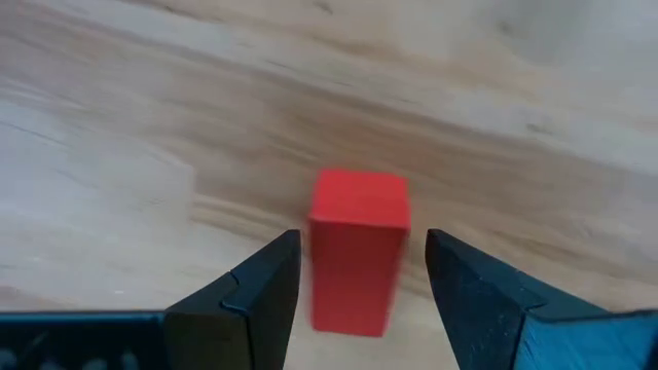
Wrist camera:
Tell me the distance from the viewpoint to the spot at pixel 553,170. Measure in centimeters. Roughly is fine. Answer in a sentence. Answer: From the viewpoint of this photo, the spot at pixel 553,170 is 12 centimeters away.
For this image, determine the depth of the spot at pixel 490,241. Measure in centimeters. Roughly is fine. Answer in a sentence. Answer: Looking through the camera, the spot at pixel 490,241 is about 13 centimeters away.
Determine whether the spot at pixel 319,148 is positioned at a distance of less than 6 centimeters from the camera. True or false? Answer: false
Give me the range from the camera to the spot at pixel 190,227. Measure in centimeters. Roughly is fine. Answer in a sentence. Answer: The estimated depth of the spot at pixel 190,227 from the camera is 13 centimeters.
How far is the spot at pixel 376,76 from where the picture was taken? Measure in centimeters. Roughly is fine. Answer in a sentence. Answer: The camera sees the spot at pixel 376,76 at a depth of 11 centimeters.
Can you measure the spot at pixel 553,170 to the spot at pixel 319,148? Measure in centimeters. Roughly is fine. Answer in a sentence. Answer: Going straight from the spot at pixel 553,170 to the spot at pixel 319,148 covers 8 centimeters.
